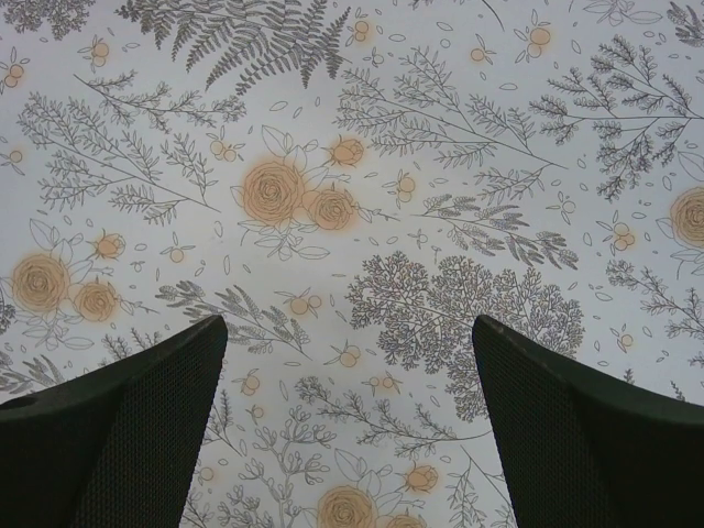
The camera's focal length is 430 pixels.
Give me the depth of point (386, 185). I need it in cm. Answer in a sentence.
The distance between the lens and point (386, 185) is 28.5 cm.
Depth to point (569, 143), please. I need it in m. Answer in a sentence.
Seen from the camera, point (569, 143) lies at a depth of 0.280 m.
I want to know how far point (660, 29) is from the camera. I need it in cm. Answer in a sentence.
From the lens, point (660, 29) is about 27.8 cm away.
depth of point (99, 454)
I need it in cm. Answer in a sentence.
The estimated depth of point (99, 454) from the camera is 7.5 cm.
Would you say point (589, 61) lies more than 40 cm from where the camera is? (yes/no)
no
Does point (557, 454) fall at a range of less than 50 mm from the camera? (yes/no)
no
